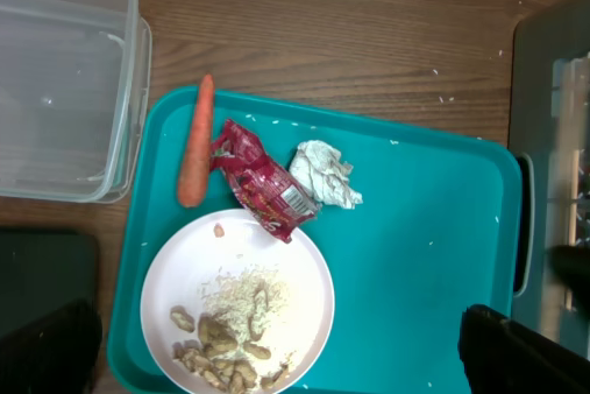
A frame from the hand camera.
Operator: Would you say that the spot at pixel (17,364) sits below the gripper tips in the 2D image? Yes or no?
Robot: yes
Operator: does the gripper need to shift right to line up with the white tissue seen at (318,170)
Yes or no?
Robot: yes
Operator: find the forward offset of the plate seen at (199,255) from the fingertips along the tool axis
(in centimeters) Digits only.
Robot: 23.5
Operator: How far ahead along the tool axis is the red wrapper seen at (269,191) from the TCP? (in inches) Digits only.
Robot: 10.4
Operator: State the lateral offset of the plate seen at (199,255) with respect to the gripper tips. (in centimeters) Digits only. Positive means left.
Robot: 8.1
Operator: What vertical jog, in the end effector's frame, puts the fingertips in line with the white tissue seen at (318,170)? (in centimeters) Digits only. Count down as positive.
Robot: 7.5
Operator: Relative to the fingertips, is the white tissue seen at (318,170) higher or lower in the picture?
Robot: higher
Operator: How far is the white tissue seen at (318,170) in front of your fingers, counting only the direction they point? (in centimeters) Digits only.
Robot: 26.2
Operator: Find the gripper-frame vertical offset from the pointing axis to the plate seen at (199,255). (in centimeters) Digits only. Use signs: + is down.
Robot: 15.6
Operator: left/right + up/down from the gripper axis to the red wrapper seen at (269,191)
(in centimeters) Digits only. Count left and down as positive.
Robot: (1.1, 9.9)
